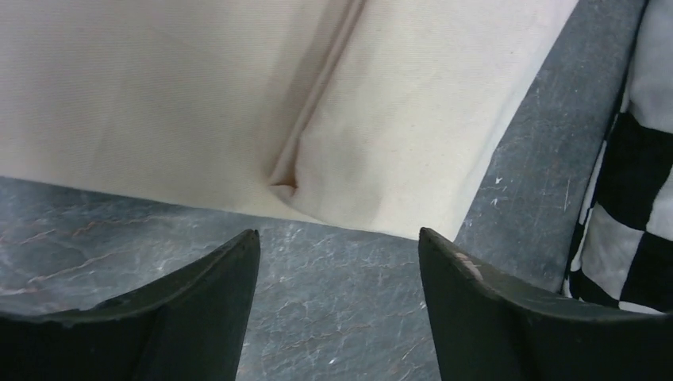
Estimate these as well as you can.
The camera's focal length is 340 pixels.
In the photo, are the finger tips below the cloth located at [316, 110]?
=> Yes.
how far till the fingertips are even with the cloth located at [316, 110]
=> Roughly 0.042 meters.
